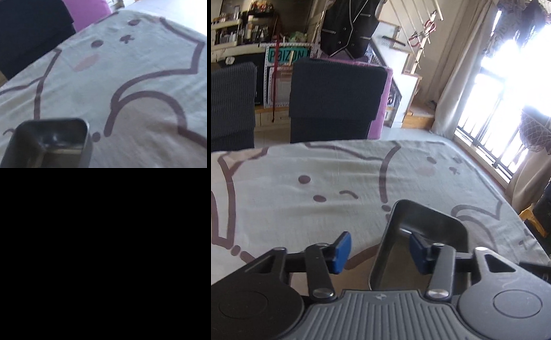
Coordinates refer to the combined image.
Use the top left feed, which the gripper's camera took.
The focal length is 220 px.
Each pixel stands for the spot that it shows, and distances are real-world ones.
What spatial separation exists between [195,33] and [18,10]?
2.205 feet

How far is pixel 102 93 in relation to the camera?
1.058 feet

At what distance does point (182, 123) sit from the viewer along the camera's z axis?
24.4 cm

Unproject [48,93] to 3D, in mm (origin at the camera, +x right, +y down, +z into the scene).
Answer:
(-94, 16, 367)

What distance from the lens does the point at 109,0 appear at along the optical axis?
2.201 metres

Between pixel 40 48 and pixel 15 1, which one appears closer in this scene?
pixel 15 1

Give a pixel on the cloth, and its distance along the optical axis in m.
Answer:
[182,115], 0.253 m

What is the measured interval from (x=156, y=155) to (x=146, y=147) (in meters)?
0.015

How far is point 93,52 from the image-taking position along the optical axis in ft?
1.342

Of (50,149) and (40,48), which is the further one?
(40,48)

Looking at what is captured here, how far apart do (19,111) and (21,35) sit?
0.564 meters

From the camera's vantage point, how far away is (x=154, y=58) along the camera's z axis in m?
0.341

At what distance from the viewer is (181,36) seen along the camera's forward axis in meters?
0.360

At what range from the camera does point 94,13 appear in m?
1.861

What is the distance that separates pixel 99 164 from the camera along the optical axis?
0.242m

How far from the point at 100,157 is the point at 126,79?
5.11 inches

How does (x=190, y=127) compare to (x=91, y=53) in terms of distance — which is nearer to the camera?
(x=190, y=127)

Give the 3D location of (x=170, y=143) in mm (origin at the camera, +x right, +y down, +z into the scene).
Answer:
(78, 65, 232)
